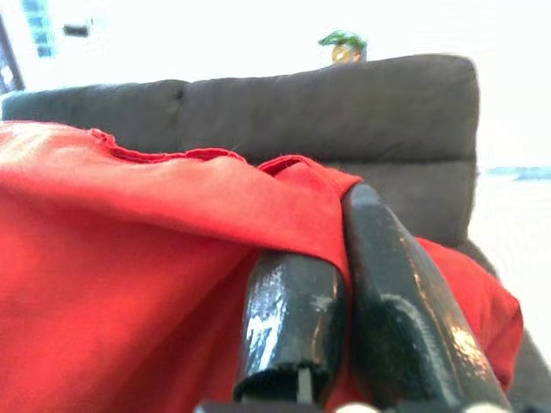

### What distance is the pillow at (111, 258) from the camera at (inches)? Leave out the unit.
3.3

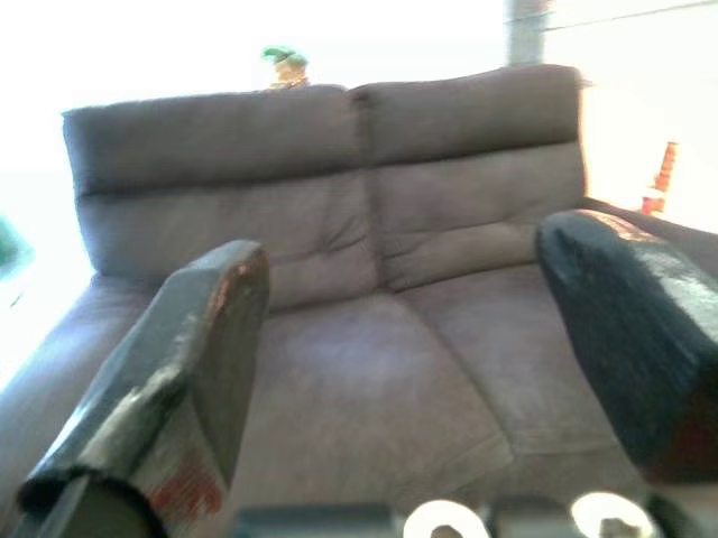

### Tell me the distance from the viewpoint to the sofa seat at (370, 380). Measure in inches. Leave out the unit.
30.8

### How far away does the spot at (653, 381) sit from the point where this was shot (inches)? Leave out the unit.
2.6

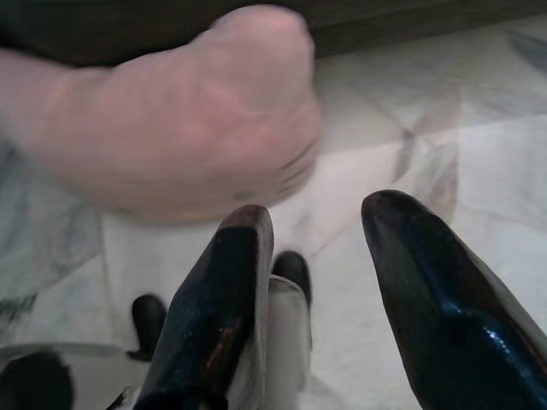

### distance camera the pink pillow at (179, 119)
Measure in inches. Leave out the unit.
15.4

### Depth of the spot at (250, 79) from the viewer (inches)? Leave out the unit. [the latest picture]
14.4

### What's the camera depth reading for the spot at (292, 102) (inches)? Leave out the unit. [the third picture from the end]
30.3

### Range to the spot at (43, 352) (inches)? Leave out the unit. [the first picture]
3.1

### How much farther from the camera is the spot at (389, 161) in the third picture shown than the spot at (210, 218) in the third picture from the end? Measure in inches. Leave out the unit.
22.2

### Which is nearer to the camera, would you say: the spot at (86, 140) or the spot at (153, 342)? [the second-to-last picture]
spot at (153, 342)

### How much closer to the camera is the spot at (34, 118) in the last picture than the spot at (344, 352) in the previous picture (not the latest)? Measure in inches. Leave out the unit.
17.1

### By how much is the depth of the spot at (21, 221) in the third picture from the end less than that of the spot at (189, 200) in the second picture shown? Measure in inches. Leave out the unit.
34.9

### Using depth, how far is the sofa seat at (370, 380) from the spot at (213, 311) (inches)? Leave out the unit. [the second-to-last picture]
29.3

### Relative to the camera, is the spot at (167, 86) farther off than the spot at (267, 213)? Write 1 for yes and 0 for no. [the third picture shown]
1

